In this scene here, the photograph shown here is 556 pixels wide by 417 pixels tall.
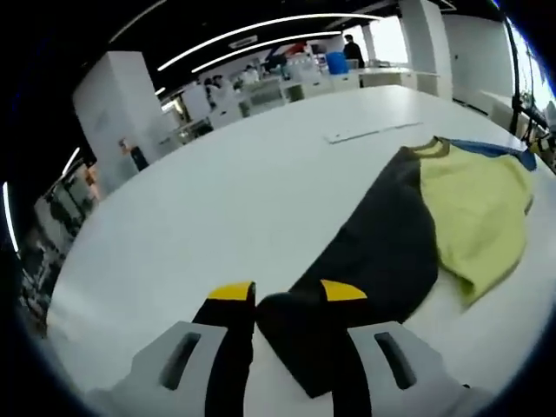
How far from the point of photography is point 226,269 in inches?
8.56

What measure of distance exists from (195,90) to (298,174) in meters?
2.22

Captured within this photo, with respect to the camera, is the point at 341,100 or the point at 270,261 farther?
the point at 341,100

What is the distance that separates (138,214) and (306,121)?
2.020 ft

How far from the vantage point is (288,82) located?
2.06 metres

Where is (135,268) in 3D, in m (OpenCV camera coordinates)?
(-0.303, 0.128, 0.262)

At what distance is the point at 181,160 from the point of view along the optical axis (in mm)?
678

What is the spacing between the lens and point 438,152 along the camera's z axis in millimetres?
258

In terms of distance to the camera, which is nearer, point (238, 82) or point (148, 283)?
point (148, 283)

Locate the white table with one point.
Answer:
(217, 200)

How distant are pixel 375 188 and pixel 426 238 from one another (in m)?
0.11

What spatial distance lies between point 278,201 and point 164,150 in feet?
8.89

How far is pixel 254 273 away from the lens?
0.672ft

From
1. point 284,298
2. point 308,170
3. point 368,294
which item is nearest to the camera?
point 368,294

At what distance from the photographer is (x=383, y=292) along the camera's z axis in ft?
0.45

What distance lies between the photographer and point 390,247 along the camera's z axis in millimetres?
170

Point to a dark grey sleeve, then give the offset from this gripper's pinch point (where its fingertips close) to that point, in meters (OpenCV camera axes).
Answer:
(382, 252), offset (0.104, -0.001, 0.045)

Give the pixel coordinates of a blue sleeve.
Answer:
[495, 149]

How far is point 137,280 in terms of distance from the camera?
0.24 metres

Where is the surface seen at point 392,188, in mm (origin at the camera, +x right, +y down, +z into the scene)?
(149, -23, 227)

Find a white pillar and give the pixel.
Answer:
(122, 95)

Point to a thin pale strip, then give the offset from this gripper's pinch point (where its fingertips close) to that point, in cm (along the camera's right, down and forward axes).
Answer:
(369, 133), offset (20.3, -22.2, 26.0)
